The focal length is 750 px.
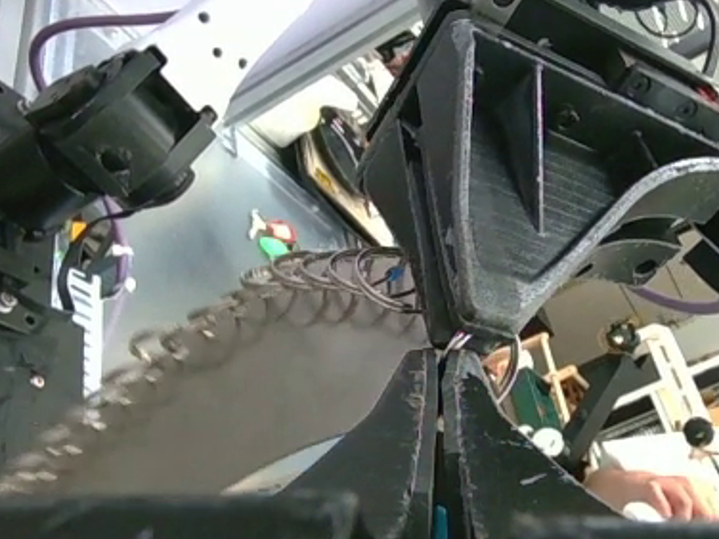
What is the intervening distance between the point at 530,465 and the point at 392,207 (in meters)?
0.107

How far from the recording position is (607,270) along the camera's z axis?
210mm

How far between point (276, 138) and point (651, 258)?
78.8 centimetres

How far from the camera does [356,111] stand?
1112 mm

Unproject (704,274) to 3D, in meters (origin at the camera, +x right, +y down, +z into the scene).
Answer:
(0.121, 0.002, 0.250)

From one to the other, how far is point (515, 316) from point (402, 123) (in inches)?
2.99

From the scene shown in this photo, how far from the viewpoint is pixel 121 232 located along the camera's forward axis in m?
0.621

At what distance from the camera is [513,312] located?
141mm

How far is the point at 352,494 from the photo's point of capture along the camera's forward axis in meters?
0.079

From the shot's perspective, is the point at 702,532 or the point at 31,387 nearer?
the point at 702,532

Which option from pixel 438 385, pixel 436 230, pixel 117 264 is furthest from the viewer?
pixel 117 264

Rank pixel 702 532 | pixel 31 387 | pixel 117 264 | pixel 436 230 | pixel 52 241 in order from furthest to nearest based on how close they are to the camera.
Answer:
pixel 117 264 → pixel 52 241 → pixel 31 387 → pixel 436 230 → pixel 702 532

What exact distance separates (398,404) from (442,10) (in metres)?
0.122

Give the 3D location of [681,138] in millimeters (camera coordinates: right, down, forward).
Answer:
(88, -36, 196)

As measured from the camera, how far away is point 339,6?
31.69 inches

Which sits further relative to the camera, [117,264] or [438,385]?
[117,264]

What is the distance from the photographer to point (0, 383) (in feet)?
1.490

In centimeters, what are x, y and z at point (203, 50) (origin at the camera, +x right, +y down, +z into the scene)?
(-9.4, -13.4, 46.8)

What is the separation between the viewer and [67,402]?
1.598ft

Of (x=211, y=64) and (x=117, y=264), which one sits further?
(x=117, y=264)

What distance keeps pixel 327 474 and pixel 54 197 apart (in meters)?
0.450

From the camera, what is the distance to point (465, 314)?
13.7 cm

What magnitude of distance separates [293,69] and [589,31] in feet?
2.255
